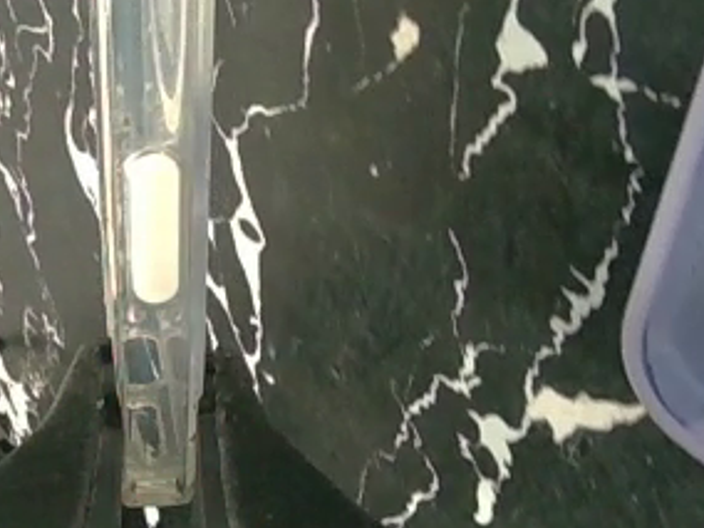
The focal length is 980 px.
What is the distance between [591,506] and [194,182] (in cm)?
9.9

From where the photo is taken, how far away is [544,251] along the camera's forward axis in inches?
6.01

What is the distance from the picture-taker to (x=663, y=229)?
129mm

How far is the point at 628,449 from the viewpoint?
15.7 centimetres

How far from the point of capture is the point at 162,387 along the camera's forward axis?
0.114m

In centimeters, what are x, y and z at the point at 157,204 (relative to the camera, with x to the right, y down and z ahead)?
(-2.0, -0.6, 9.9)

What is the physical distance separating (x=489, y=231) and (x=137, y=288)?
0.071 meters

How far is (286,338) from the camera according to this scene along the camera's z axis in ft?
0.698

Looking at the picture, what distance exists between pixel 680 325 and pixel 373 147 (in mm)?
58

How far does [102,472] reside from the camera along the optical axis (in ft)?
0.307

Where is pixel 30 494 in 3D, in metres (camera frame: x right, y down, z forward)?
(-0.029, 0.021, 0.086)

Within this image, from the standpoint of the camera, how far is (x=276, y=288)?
20.8 cm

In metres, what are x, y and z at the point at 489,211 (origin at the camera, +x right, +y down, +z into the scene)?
(0.021, -0.008, 0.158)

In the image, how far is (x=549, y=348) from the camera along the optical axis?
0.160m

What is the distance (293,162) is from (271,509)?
109 millimetres

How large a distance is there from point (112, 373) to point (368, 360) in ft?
0.259

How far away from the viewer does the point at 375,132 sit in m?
0.169

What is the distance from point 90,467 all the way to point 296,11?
0.101 metres
